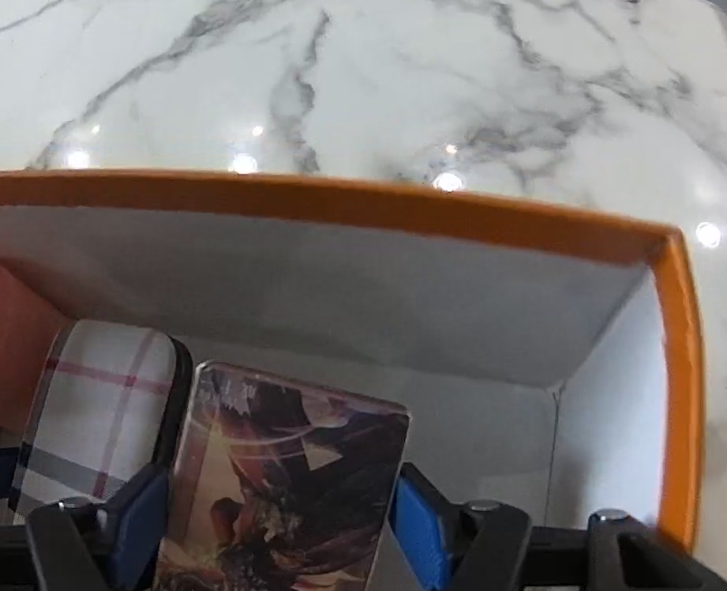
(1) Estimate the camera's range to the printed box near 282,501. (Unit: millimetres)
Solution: roughly 126 millimetres
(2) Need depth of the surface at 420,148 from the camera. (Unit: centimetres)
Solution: roughly 27.0 centimetres
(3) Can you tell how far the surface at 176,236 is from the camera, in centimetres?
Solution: roughly 15.3 centimetres
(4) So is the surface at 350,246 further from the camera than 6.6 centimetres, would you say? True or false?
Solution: true
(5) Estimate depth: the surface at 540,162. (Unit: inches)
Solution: roughly 10.4 inches
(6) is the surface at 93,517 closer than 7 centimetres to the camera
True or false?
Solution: false
